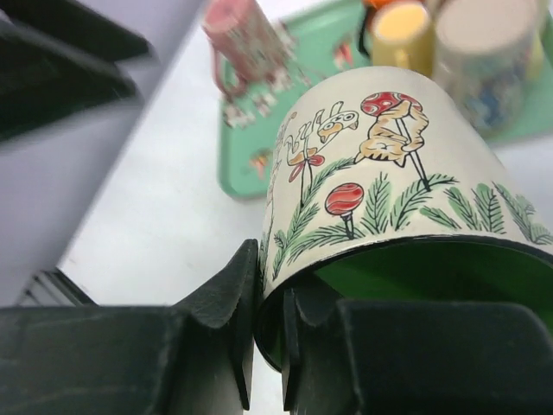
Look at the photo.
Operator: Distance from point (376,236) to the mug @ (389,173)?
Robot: approx. 23 millimeters
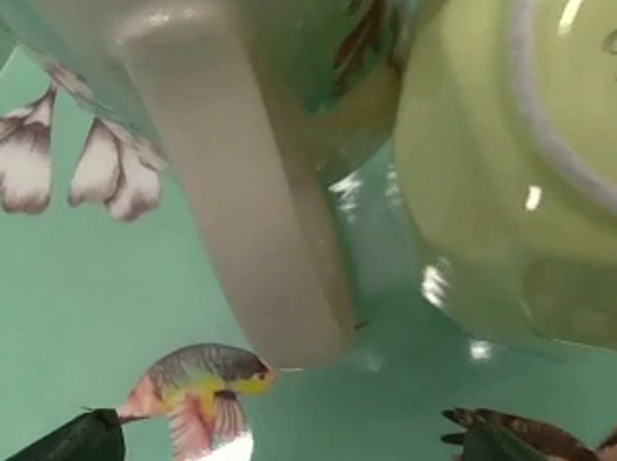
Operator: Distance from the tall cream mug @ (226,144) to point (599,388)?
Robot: approx. 128 millimeters
